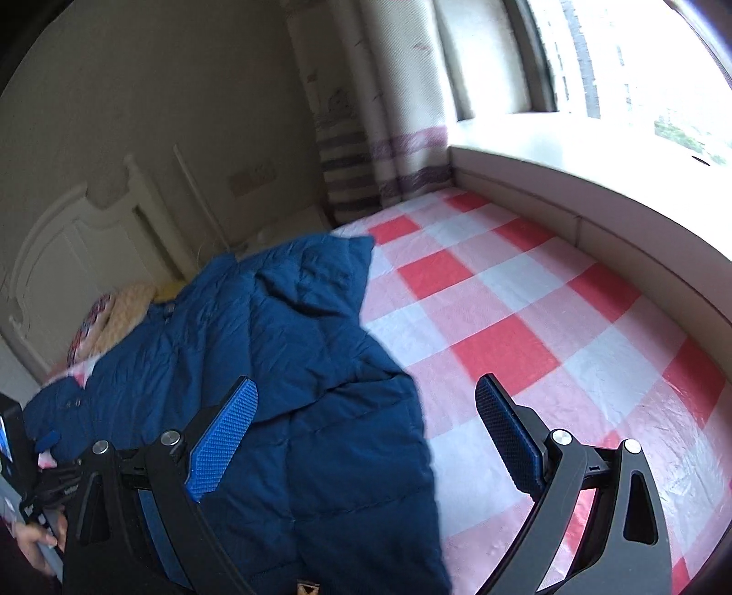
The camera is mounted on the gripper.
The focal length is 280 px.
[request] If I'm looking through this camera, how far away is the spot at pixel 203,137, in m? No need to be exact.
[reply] roughly 0.74 m
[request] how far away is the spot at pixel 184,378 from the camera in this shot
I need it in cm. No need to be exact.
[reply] roughly 20 cm
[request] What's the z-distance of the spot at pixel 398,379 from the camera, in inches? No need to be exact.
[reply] roughly 6 in
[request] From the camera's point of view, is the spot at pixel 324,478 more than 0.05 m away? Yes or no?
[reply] yes
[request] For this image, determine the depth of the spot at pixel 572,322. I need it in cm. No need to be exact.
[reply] roughly 16 cm
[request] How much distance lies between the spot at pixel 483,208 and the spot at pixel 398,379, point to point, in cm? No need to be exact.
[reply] roughly 26 cm
